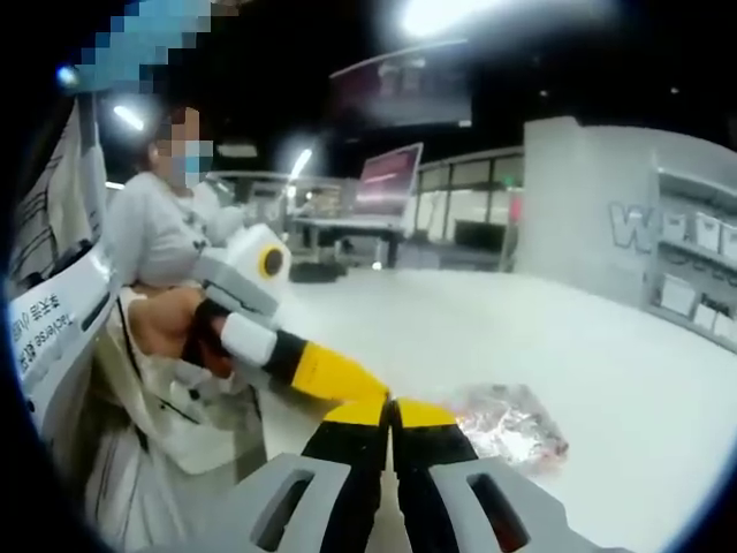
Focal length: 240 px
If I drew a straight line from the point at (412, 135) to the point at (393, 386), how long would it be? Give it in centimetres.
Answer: The distance of the point at (412, 135) from the point at (393, 386) is about 72.2 centimetres.
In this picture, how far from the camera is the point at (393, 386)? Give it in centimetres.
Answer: Relative to the camera, the point at (393, 386) sits at a depth of 19.2 centimetres.
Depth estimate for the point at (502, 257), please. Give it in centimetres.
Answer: In this image, the depth of the point at (502, 257) is roughly 266.0 centimetres.
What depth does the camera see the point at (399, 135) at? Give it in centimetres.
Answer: The point at (399, 135) sits 67.0 centimetres from the camera.
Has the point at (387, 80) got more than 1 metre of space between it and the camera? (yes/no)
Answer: no
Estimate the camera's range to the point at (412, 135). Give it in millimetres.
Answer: From the viewpoint of this photo, the point at (412, 135) is 651 millimetres away.
